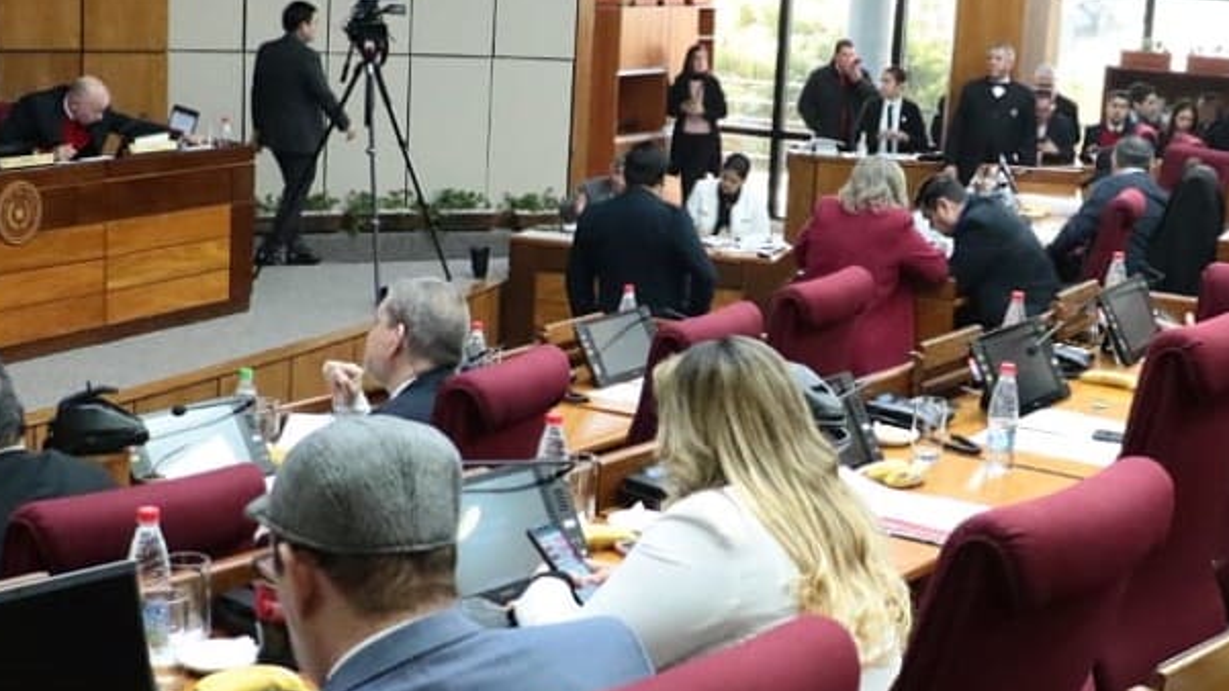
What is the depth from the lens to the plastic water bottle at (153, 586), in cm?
346.5
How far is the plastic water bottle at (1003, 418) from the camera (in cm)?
525.8
